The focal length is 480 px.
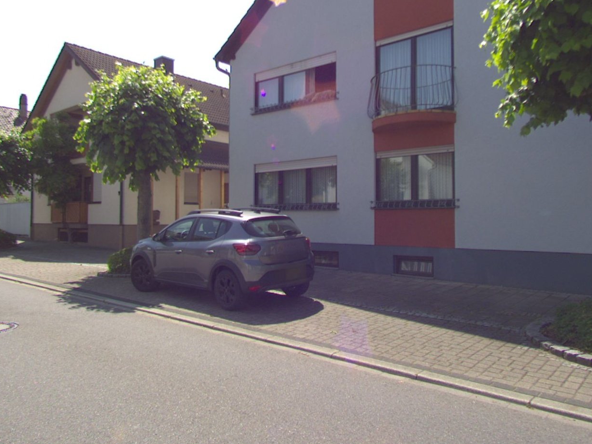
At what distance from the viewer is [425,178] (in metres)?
11.1

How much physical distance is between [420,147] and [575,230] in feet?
11.3

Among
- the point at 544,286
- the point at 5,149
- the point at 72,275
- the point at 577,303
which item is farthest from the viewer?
the point at 5,149

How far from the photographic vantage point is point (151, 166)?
1155 centimetres

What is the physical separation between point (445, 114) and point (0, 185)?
1695cm

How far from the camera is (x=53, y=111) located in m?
22.8

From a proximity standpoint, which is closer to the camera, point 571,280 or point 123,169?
point 571,280

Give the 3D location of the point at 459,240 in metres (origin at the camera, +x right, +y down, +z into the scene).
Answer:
(3.42, 0.38, 10.16)

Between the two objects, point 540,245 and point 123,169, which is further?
point 123,169

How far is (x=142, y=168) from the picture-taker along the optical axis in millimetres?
10781

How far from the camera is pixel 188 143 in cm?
1235

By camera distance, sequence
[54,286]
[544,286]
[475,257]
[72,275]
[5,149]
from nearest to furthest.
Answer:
[544,286]
[475,257]
[54,286]
[72,275]
[5,149]

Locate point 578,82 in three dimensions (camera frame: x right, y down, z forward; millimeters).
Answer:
(3344, -1606, 5721)

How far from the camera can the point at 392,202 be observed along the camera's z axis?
38.1 ft

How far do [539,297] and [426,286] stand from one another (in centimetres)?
210

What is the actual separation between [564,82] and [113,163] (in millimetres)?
10201

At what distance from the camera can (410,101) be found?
11.3m

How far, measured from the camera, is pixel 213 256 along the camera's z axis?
7.65 meters

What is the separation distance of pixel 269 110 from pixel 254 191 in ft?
7.96

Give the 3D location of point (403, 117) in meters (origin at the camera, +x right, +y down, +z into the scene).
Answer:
(2.27, -2.16, 10.16)

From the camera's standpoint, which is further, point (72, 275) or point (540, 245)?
point (72, 275)

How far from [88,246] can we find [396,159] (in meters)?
17.2

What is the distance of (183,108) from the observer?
12685 millimetres
